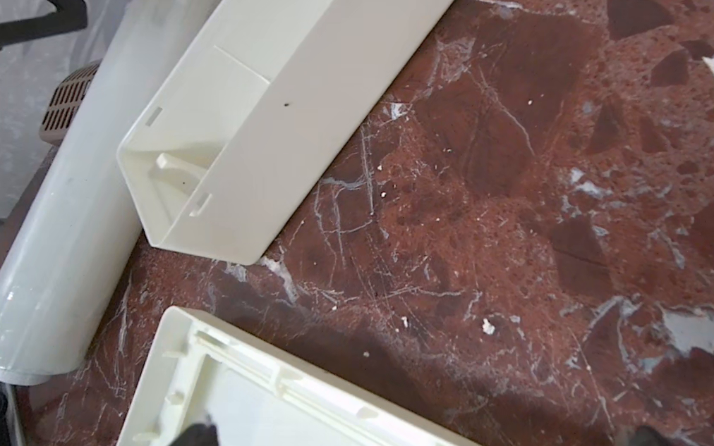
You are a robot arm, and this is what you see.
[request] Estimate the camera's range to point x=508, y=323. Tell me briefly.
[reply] Estimated at 202 millimeters.
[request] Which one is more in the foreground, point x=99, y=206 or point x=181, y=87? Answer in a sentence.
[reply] Point x=181, y=87 sits closer.
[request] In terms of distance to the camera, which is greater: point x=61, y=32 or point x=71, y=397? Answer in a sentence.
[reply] My answer is point x=71, y=397.
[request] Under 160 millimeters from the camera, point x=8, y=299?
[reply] No
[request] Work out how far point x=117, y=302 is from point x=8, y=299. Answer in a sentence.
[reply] That's roughly 64 millimeters.
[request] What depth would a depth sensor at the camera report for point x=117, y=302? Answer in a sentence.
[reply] Point x=117, y=302 sits about 384 millimeters away.
